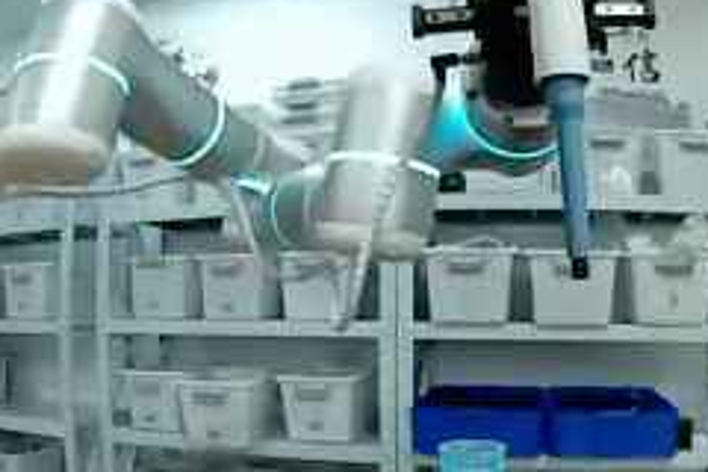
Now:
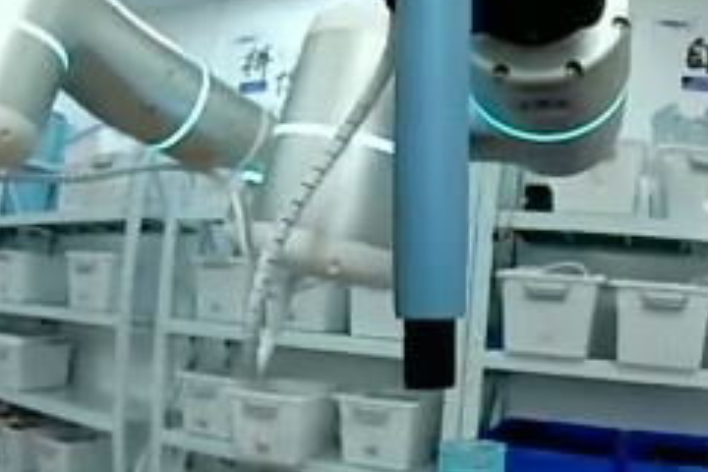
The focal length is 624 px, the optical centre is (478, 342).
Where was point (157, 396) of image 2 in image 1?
[104, 397]
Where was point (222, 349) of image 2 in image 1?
[157, 345]
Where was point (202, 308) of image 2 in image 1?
[139, 307]
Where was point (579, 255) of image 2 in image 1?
[492, 229]
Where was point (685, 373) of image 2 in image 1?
[597, 328]
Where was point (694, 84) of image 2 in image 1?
hidden
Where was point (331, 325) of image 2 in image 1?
[266, 312]
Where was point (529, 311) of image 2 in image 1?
[452, 284]
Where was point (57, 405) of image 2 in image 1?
[4, 418]
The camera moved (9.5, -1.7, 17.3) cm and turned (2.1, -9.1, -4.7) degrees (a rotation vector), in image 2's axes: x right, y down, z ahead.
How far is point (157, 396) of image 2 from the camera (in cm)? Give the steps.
Same point in image 1: (104, 397)
Lens distortion: too large to triangulate
Depth by eye: about 214.2 cm
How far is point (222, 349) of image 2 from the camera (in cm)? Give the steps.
Same point in image 1: (157, 345)
Lens distortion: too large to triangulate
Depth by eye: about 254.3 cm
